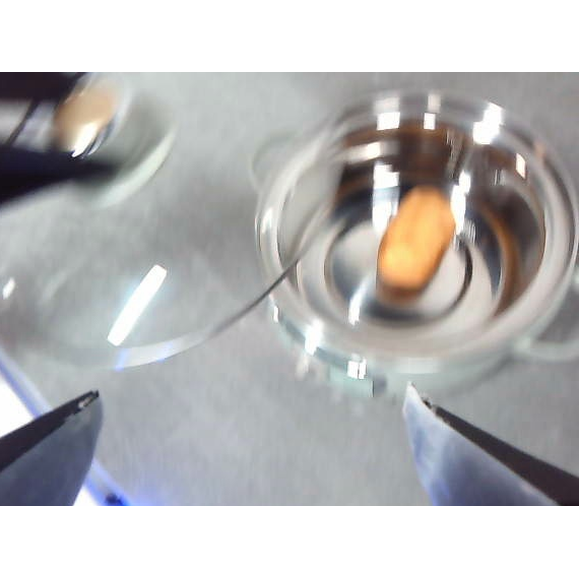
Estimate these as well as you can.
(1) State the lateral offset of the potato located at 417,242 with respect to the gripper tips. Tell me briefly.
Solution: It comes to 13.1 centimeters right.
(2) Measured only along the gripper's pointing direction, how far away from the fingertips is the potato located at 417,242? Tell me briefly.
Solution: Roughly 26.4 centimeters.
